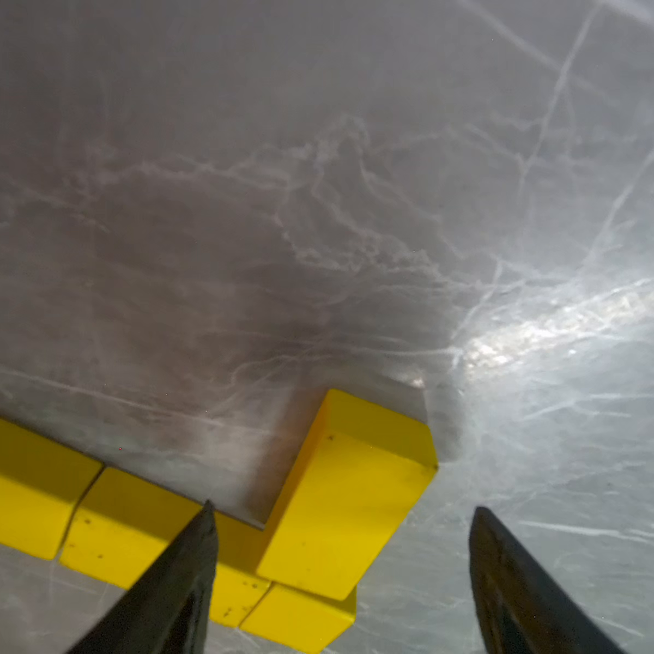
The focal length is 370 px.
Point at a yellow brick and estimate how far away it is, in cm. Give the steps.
Location: (294, 618)
Edges: (249, 615), (353, 623)
Apparent size = √((353 - 249)² + (623 - 615)²) = 104 px
True size ≈ 3.4 cm
Distance = focal length · true size / apparent size = 370 · 3.4 / 104 = 12.1 cm
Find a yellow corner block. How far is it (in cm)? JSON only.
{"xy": [131, 516], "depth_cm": 10.5}
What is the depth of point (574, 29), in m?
0.062
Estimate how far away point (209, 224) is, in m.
0.079
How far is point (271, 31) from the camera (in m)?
0.064
